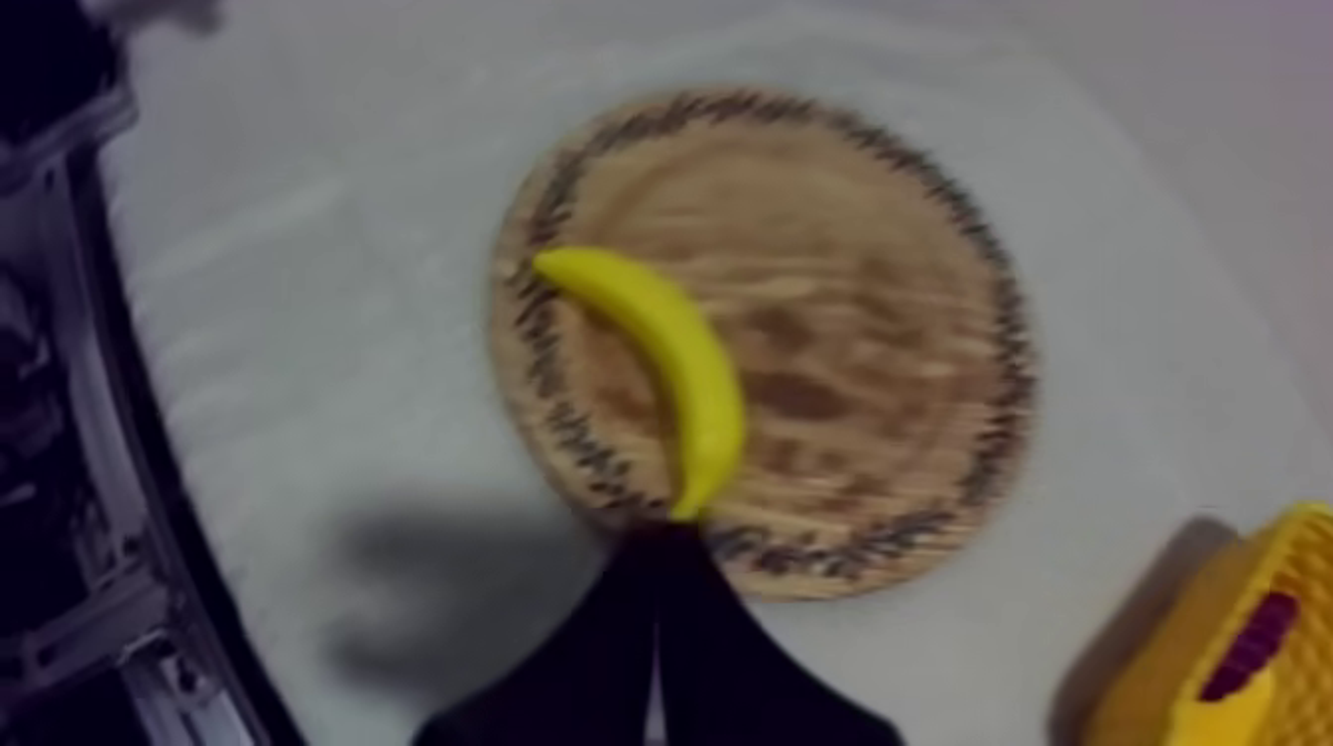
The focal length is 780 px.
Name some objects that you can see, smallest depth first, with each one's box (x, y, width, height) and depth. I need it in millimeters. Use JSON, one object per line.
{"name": "yellow plastic basket", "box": [1085, 504, 248, 242], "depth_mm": 283}
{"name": "black metal frame", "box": [65, 151, 238, 595], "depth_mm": 284}
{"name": "purple object", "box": [1200, 591, 99, 111], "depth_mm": 340}
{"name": "round wooden plate", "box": [490, 89, 545, 508], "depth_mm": 412}

